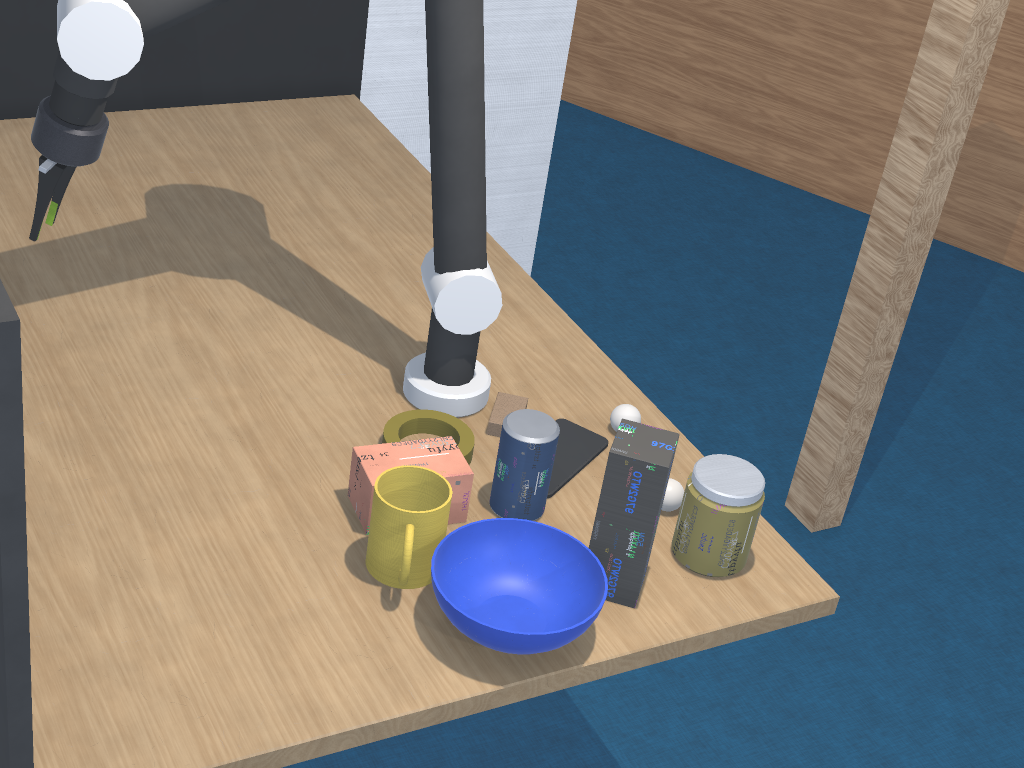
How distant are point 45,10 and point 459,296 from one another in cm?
98.8

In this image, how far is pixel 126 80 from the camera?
2602mm

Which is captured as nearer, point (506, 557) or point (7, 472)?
point (7, 472)

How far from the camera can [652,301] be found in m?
4.030

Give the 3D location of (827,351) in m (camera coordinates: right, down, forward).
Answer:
(0.785, -0.081, 3.943)

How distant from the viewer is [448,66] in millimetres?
1767

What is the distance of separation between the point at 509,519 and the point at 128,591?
41.3 cm

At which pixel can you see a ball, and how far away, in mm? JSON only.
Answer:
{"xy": [624, 413], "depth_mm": 2013}

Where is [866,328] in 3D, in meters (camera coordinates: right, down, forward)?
(0.681, -0.107, 3.045)

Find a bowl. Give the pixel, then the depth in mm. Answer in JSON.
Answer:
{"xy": [517, 584], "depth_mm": 1746}

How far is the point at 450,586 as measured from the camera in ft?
5.592

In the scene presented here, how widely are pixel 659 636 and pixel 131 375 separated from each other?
75.0 cm

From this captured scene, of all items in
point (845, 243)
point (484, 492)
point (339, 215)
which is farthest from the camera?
point (845, 243)

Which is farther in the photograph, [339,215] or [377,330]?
[339,215]

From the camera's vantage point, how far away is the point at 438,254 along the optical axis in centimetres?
191.9

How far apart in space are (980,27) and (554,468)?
1292 mm

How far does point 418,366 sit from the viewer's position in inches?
80.23

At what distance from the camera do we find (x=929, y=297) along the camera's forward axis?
426.6cm

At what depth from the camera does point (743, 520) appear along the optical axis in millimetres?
1771
